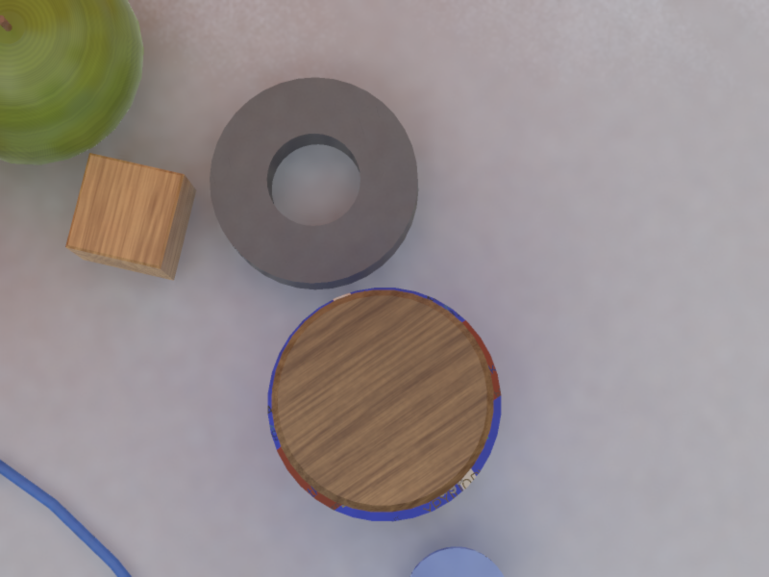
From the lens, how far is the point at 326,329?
0.523 metres

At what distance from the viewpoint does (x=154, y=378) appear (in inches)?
24.64

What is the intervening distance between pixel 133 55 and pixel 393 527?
18.3cm

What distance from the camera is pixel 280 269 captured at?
0.610 meters

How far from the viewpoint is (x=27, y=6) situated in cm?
57.3

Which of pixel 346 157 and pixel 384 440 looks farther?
pixel 346 157

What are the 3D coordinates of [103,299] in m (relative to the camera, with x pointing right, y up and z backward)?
(-0.098, -0.004, -0.630)

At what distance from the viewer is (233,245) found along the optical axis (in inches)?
24.07

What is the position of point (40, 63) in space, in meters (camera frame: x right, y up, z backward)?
(-0.109, 0.071, -0.572)

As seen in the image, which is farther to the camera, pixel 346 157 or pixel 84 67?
pixel 346 157

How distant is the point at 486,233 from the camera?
0.629m

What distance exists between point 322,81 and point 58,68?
0.307 feet

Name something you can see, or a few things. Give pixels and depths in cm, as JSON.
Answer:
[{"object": "jar", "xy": [384, 404], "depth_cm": 52.0}]

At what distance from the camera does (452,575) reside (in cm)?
59.3

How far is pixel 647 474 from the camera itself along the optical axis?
61.7 centimetres

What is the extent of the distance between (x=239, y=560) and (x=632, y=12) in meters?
0.236

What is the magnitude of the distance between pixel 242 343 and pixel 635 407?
138mm
